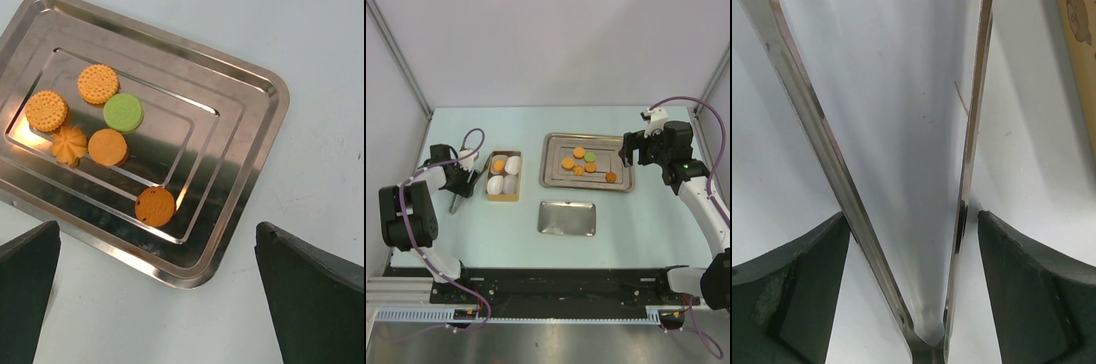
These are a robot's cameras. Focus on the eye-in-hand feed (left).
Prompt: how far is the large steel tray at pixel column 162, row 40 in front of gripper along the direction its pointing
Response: 0.310 meters in the pointing direction.

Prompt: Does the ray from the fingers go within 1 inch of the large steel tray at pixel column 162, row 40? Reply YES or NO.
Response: NO

